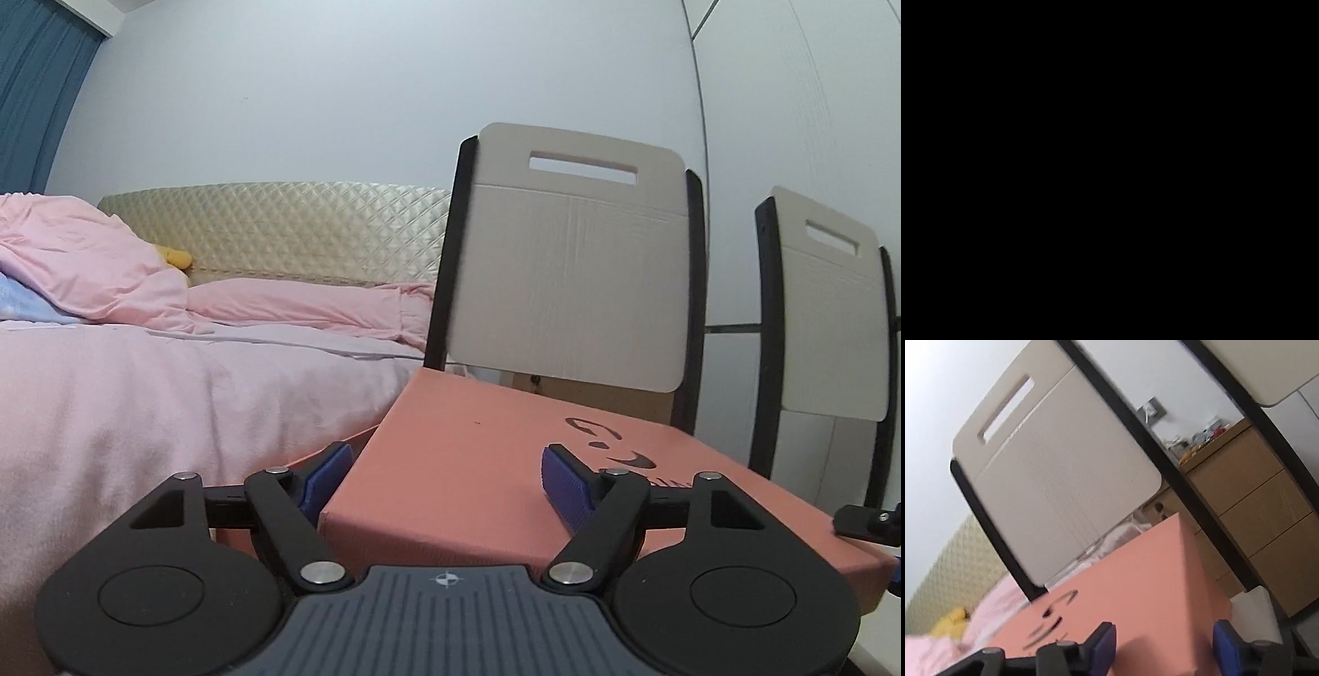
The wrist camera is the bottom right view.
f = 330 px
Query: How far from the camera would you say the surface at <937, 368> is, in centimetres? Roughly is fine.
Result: It's roughly 159 cm from the lens.
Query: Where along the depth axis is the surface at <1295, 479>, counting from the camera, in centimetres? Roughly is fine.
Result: 37 cm or so.
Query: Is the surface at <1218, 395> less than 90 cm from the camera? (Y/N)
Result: N.
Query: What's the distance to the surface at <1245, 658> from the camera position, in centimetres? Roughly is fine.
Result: I'd say 9 cm.
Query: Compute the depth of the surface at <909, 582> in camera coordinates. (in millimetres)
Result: Approximately 1861 mm.
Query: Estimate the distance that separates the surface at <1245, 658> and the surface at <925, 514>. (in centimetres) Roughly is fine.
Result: About 196 cm apart.
